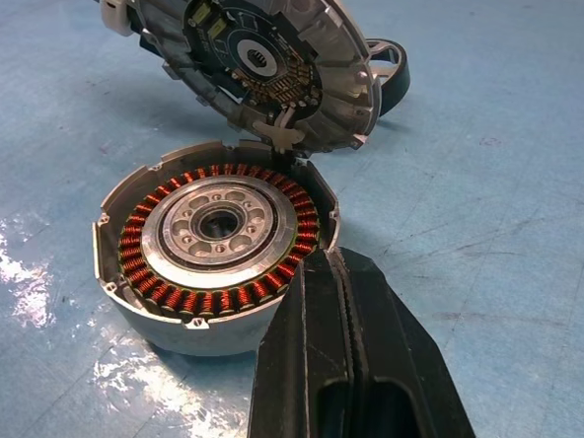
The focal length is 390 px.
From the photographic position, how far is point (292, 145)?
0.551 ft

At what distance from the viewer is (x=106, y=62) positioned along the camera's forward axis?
1.028 feet

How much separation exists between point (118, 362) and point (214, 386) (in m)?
0.04

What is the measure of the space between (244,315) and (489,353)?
93 mm

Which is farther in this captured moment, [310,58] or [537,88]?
[537,88]

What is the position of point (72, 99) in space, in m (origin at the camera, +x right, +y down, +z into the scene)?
(-0.161, -0.088, 0.280)

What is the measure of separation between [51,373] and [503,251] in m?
0.19

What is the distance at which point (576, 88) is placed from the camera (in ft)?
0.84

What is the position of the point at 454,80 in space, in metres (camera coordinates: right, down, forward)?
(0.113, -0.097, 0.271)

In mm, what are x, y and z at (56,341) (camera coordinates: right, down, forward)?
(-95, 50, 154)

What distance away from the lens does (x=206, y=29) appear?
135 mm

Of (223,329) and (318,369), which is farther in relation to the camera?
(223,329)

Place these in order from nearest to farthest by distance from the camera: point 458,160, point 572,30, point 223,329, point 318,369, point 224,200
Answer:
point 318,369 < point 223,329 < point 224,200 < point 458,160 < point 572,30

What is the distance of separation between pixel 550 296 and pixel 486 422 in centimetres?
6.2

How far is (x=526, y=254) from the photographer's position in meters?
0.17

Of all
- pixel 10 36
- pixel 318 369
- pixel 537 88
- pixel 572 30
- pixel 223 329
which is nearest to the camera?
pixel 318 369

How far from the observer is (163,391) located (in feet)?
0.46

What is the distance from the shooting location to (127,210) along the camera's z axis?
16.4cm

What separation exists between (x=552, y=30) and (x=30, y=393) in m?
0.41

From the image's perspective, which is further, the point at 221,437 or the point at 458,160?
the point at 458,160

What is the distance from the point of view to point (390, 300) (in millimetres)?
75

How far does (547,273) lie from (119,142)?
0.24 m

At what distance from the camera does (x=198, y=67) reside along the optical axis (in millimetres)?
155
